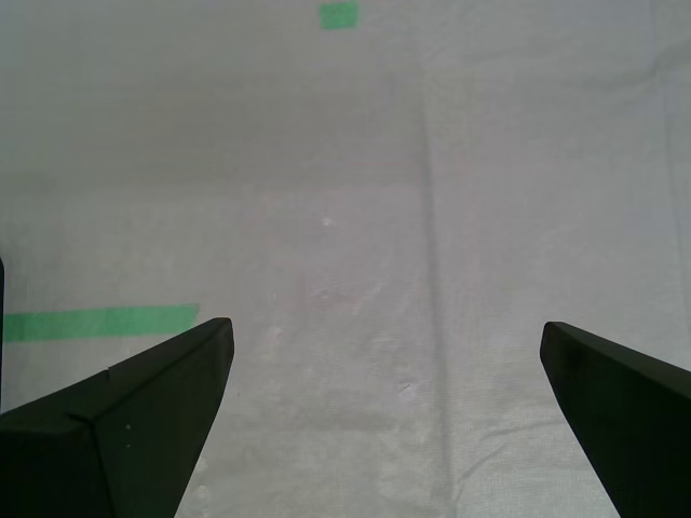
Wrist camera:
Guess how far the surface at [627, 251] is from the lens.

0.285 m

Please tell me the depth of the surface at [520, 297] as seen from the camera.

0.282 m

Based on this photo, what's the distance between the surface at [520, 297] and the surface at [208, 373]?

0.241 m

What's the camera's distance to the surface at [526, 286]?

0.283 m

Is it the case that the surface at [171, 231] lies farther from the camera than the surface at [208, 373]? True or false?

True

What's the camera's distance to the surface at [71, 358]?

0.276 m

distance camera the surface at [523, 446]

0.276 m

